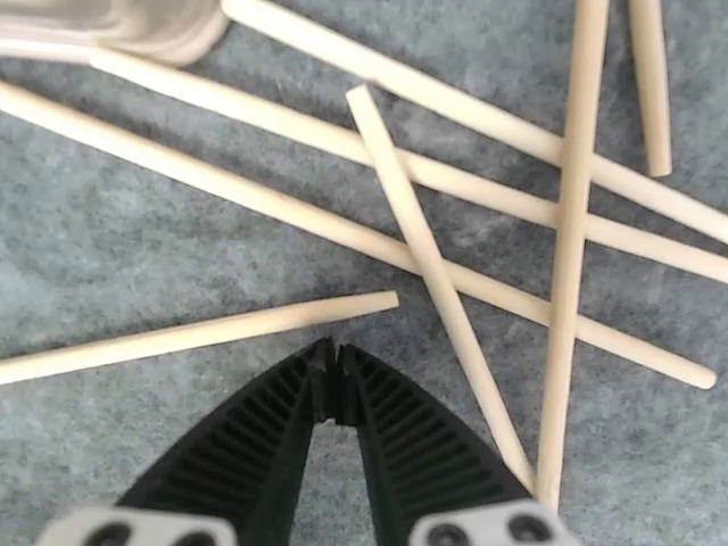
Prompt: Estimate how far the spot at pixel [148, 112] lies from the spot at pixel [179, 430] in the physical scene. Use metres.
Response: 0.07

Prompt: Report the depth value at the spot at pixel [179, 430]. Use metres.
Response: 0.12

Prompt: If I'm looking through this camera, how far away is the spot at pixel [148, 112]? Use metres.
Response: 0.11

